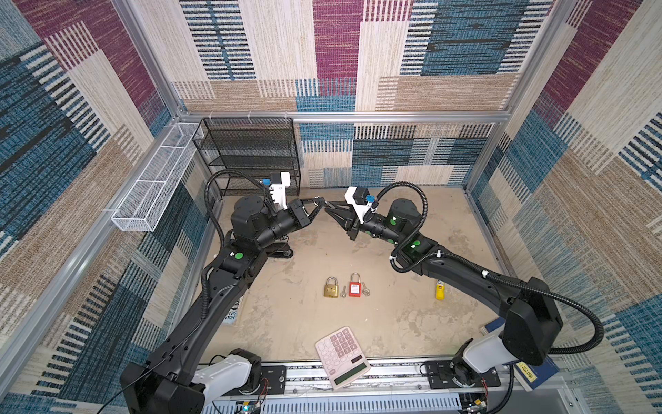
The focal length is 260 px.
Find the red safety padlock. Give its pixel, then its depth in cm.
(354, 285), 90.7 cm
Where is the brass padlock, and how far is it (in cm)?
(330, 290), 90.2 cm
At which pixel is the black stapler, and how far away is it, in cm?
(288, 253), 100.1 cm
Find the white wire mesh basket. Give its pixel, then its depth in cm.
(170, 161), 85.4 cm
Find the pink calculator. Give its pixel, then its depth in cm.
(343, 361), 75.7 cm
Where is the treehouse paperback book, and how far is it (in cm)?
(231, 318), 82.7 cm
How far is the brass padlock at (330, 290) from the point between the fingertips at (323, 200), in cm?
38.3
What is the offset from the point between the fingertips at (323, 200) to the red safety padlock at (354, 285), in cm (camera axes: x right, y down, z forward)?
10.0, 28.2, 24.7
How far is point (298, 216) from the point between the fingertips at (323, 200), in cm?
10.6
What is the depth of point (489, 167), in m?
1.135
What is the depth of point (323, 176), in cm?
122.9
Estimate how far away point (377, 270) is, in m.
0.974
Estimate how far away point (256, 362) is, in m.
0.661
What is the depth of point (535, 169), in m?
0.865
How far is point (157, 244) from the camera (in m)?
0.837
